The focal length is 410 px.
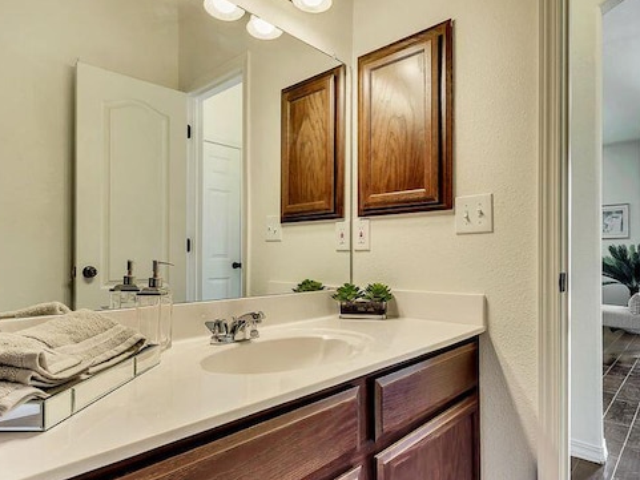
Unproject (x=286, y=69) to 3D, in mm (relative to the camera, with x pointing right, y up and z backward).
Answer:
(-119, 633, -1577)

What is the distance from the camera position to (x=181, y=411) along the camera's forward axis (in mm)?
612

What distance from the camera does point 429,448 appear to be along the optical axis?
1022 mm

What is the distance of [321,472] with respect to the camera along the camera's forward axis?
768 mm

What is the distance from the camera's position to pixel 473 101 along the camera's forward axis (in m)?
1.33

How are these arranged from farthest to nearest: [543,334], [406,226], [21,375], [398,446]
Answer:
1. [406,226]
2. [543,334]
3. [398,446]
4. [21,375]

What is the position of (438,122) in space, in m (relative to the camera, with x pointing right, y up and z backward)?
(0.40, 0.39, -1.39)

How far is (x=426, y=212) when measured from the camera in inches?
55.9

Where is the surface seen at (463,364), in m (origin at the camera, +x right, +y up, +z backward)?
(0.43, -0.37, -1.18)

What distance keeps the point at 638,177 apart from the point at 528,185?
5.78 metres

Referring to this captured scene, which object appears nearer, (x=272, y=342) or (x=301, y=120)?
(x=272, y=342)

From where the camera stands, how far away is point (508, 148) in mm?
1242

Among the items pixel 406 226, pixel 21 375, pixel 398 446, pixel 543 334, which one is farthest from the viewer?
pixel 406 226

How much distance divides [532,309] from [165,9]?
1.36 m

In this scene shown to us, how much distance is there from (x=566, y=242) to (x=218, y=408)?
1.06 meters

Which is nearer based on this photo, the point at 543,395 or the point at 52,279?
the point at 52,279

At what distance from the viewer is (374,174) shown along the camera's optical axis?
1576 millimetres

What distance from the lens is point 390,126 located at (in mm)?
1531

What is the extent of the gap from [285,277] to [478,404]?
30.6 inches

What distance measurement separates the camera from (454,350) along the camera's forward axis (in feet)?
3.78

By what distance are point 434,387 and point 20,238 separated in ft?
3.39

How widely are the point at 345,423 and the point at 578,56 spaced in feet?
7.13

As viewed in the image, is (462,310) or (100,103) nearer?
(100,103)
